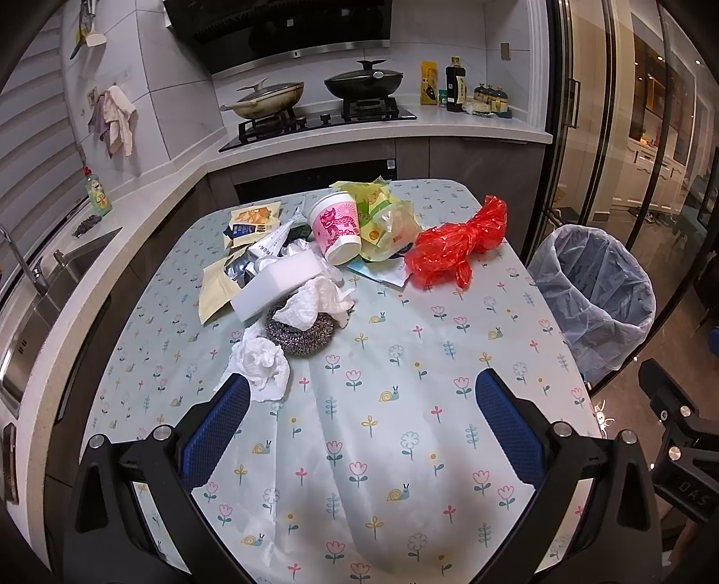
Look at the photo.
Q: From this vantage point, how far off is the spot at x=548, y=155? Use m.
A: 0.85 m.
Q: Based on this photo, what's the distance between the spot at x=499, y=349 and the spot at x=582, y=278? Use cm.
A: 41 cm.
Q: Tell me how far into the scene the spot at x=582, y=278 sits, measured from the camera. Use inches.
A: 19 in.
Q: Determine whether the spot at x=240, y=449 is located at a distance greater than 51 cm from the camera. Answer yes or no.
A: No.
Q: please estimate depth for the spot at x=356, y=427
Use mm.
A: 239 mm.
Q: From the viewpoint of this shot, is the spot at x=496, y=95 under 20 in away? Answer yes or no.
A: No.
